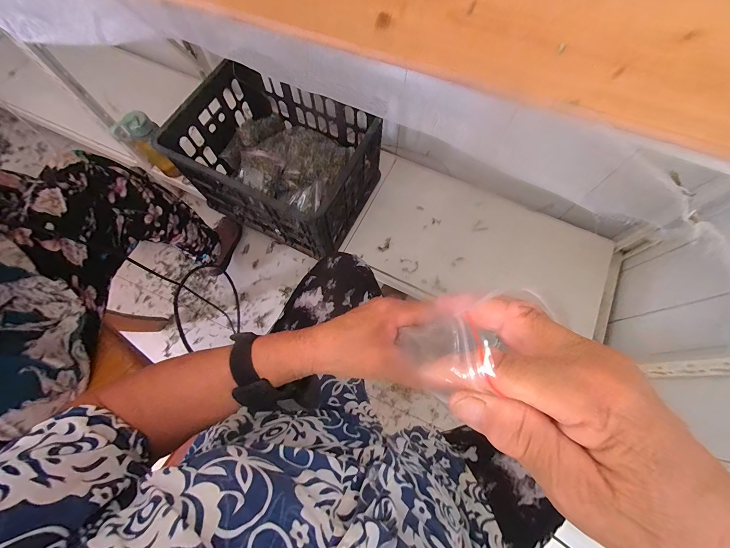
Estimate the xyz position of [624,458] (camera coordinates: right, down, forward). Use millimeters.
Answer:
(95, 67, 112)

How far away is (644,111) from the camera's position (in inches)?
7.52

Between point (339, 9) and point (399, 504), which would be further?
point (399, 504)

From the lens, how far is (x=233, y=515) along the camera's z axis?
191 mm

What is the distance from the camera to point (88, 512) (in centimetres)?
18.8

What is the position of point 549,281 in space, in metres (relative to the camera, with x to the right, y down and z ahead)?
(0.506, 0.019, 0.843)

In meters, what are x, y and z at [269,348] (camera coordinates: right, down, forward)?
(-0.083, 0.064, 0.267)

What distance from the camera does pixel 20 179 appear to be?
670 mm

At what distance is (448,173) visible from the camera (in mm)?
1064

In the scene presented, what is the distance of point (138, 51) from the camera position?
1111 mm

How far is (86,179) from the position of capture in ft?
1.984

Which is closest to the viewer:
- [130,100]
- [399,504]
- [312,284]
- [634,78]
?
[634,78]

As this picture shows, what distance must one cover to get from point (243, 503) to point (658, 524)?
8.40 inches

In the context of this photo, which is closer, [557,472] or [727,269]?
[557,472]

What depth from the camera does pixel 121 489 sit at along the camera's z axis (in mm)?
215

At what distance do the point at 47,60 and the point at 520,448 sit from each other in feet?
3.924

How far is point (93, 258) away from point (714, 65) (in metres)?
0.771

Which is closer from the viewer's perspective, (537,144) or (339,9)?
(339,9)

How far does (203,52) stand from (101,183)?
74.3cm

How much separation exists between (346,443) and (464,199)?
32.14 inches

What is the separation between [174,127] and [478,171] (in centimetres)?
89.9

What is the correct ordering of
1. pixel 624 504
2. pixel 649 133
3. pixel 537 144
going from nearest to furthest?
pixel 624 504
pixel 649 133
pixel 537 144

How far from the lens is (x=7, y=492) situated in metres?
0.173
